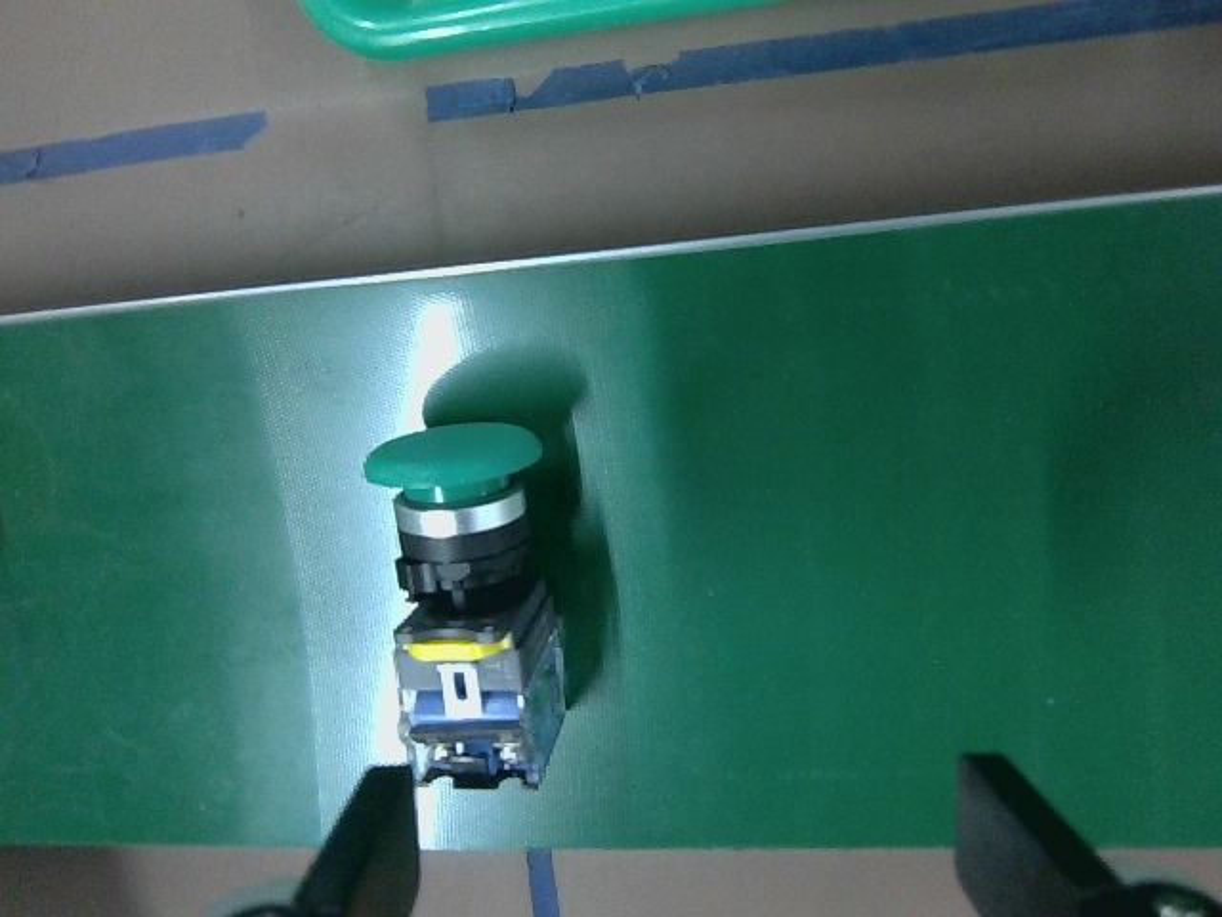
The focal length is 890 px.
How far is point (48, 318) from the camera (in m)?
0.217
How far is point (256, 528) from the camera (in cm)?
22.2
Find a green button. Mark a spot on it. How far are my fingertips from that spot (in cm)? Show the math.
Where the fingertips would meet: at (680, 778), depth: about 16.0 cm
Green button: at (461, 463), depth: about 18.0 cm
Ahead = object depth - fingertip depth = 18.0 - 16.0 = 2.0 cm
Right of the fingertips: about -4.3 cm
Down from the fingertips: about -5.7 cm
Distance = sqrt(ahead^2 + right^2 + down^2) = sqrt(2.0^2 + (-4.3)^2 + (-5.7)^2) = 7.4 cm
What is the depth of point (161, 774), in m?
0.243
